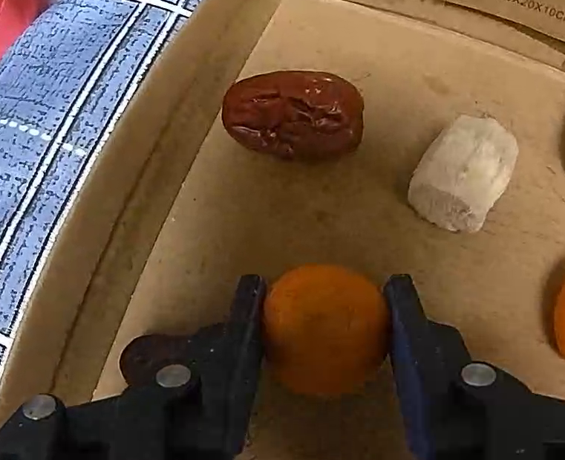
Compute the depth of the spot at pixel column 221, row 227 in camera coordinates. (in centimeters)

The spot at pixel column 221, row 227 sits about 14.1 cm away.

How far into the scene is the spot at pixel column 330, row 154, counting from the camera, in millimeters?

Around 135 mm.

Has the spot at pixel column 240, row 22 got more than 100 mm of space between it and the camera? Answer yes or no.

Yes

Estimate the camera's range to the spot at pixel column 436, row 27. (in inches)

6.6 in, roughly.

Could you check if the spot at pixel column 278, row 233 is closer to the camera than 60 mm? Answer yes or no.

No

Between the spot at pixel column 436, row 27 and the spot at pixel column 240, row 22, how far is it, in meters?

Approximately 0.081 m.

